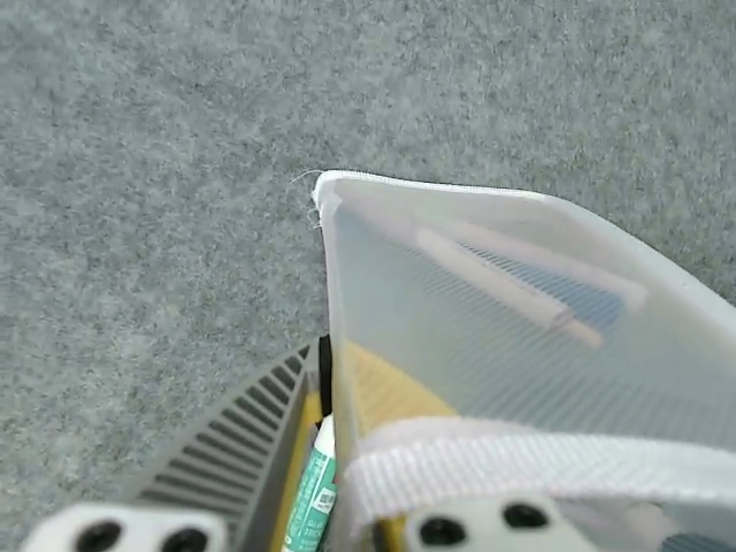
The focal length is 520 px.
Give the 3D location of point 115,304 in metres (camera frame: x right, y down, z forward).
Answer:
(-0.104, 0.015, 0.228)

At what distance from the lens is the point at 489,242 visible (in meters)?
0.19

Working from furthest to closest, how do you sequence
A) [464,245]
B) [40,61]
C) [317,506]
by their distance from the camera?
[317,506] > [40,61] > [464,245]

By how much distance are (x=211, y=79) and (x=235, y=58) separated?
14 millimetres

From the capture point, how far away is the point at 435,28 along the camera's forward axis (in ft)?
0.78

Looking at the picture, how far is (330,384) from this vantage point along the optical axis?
9.6 cm

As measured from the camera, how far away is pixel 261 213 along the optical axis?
0.767ft

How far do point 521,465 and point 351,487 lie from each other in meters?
0.02

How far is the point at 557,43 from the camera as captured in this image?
0.25 metres

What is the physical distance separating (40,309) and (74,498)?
0.09 m

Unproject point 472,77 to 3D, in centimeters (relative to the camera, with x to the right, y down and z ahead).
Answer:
(5.4, -8.9, 24.3)

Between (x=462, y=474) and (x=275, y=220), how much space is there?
0.603 feet

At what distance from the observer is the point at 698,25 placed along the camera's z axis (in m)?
0.26

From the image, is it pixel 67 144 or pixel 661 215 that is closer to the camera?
pixel 67 144

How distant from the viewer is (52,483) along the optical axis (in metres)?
0.23

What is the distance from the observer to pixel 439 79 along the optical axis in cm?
24.0

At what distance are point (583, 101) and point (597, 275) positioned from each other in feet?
0.33

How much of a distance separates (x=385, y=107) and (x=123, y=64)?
0.369 ft

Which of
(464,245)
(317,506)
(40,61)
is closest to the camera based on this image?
(464,245)

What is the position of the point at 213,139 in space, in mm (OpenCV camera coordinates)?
(-62, -57, 227)

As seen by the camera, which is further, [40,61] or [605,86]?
[605,86]

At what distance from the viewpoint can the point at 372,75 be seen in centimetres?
23.5

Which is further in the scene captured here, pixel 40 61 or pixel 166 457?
pixel 40 61
